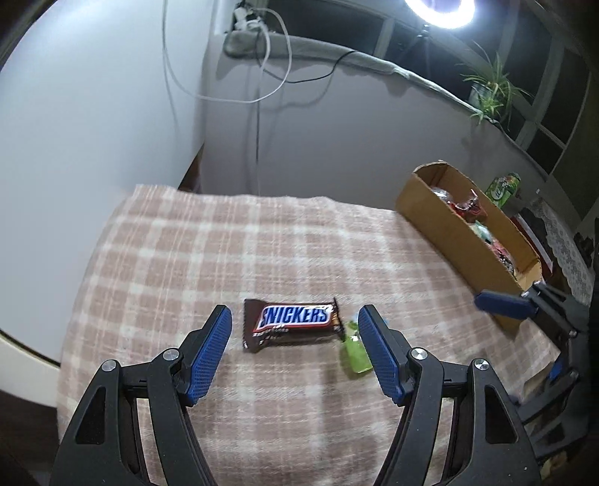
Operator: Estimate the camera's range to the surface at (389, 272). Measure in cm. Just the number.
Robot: 22.0
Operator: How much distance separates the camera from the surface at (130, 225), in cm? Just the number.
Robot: 19.0
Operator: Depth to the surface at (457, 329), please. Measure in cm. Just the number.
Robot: 18.9
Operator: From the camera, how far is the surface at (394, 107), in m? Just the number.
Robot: 0.496
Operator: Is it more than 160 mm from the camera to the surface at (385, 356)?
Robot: No.
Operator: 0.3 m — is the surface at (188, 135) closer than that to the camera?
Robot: No.
